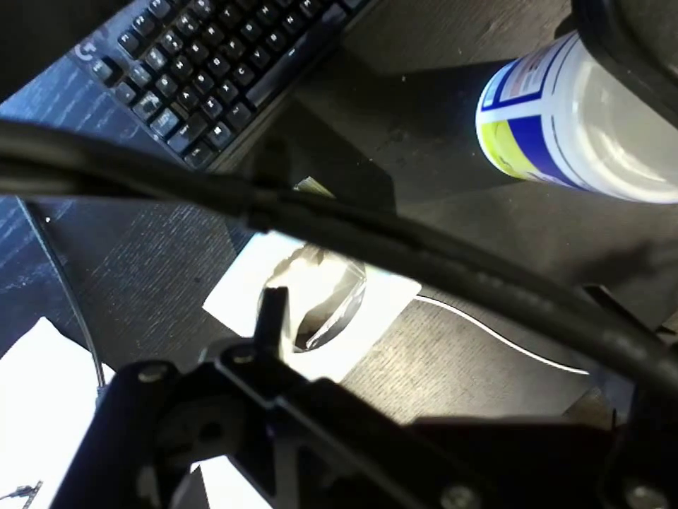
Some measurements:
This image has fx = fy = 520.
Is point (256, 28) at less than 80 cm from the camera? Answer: yes
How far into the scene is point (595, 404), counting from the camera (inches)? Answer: About 21 in from the camera.
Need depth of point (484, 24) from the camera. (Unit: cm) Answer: About 45 cm from the camera.
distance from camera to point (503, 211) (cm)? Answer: About 48 cm.
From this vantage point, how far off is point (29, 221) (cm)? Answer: Around 49 cm.
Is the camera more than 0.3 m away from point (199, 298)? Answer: yes
